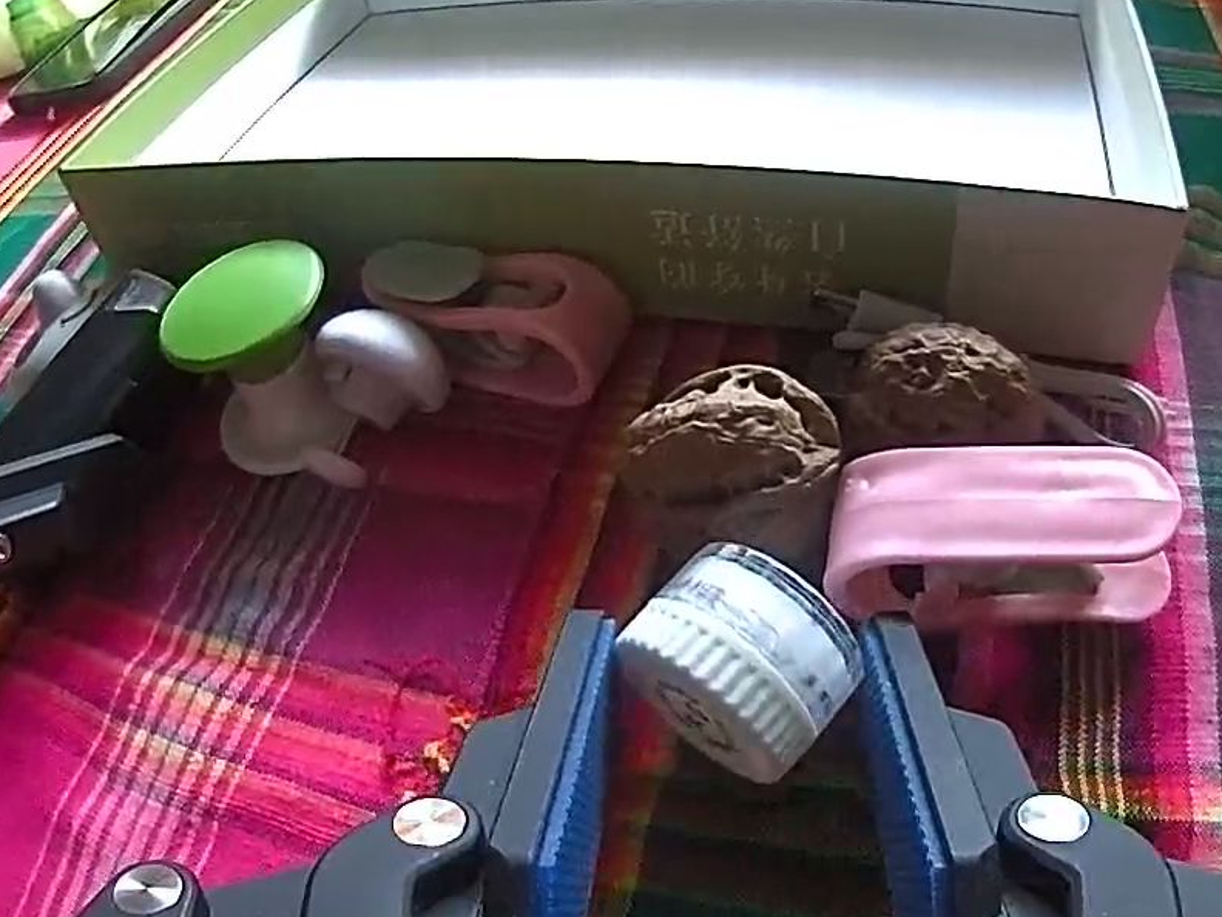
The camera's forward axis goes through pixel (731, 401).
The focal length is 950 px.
Find the small white jar in the camera frame (x right, y down, z forward) and report its coordinates in cm. -> [0.1, 3.2, 10.3]
Estimate the offset from the camera to the pink clip in cm, expressed along x right, y down, z forward. -> [3.5, 1.6, 11.6]
